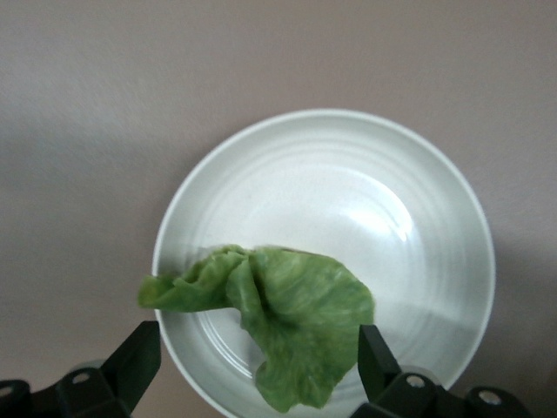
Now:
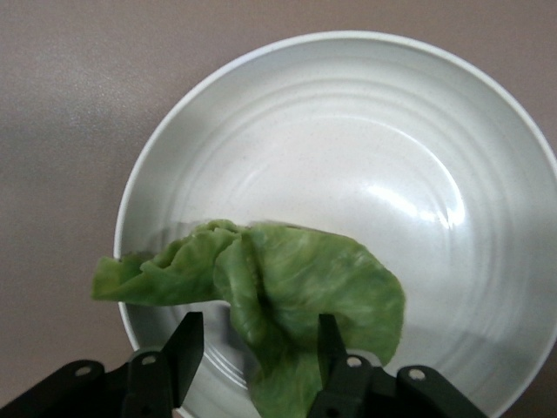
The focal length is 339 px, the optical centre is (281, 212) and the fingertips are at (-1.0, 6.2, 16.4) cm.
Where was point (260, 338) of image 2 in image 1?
[263, 336]
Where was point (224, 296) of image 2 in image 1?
[235, 304]
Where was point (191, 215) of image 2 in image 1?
[208, 241]
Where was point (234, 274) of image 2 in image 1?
[243, 287]
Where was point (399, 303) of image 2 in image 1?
[370, 307]
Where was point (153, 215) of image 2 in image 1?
[180, 242]
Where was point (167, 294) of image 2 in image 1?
[192, 303]
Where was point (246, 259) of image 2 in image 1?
[252, 275]
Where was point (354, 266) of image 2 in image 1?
[335, 279]
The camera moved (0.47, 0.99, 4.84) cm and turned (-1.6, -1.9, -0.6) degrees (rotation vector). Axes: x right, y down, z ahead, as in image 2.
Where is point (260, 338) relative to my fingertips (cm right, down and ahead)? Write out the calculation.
Match in image 1: (263, 336)
Lens distortion: small
Corrected for the turn = (263, 336) rotated by (1.6, 1.9, 0.6) degrees = (273, 325)
Parallax in x = 273 − 260 = 13 px
Pixels from centre = 273 − 281 = -8 px
Depth = (focal length × move right − pixels from centre × move ahead) / parallax = (339 × 0.47 − (-8) × 4.84) / 13 = (159.33 − (-38.72)) / 13 = 198.05 / 13 = 15.2 cm
Right of the camera = (x − centre x) × depth / focal length = (260 − 281) × 15.2 / 339 = -0.9 cm
Down from the camera = (y − centre y) × depth / focal length = (338 − 212) × 15.2 / 339 = 5.6 cm
From the fingertips = (right, down, depth) − fingertips = (-0.9, 5.6, 15.2) − (-1.0, 6.2, 16.4) = (0.1, -0.6, -1.2) cm
Between the fingers? yes
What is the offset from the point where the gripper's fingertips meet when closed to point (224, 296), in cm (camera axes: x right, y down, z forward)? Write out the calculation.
Match in image 1: (235, 304)
Lens distortion: small
Corrected for the turn = (235, 304) rotated by (1.6, 1.9, 0.6) degrees = (246, 293)
Parallax in x = 246 − 224 = 22 px
Pixels from centre = 246 − 281 = -35 px
Depth = (focal length × move right − pixels from centre × move ahead) / parallax = (339 × 0.47 − (-35) × 4.84) / 22 = (159.33 − (-169.4)) / 22 = 328.73 / 22 = 14.9 cm
Right of the camera = (x − centre x) × depth / focal length = (224 − 281) × 14.9 / 339 = -2.5 cm
Down from the camera = (y − centre y) × depth / focal length = (296 − 212) × 14.9 / 339 = 3.7 cm
From the fingertips = (right, down, depth) − fingertips = (-2.5, 3.7, 14.9) − (-1.0, 6.2, 16.4) = (-1.5, -2.5, -1.5) cm
Between the fingers? no
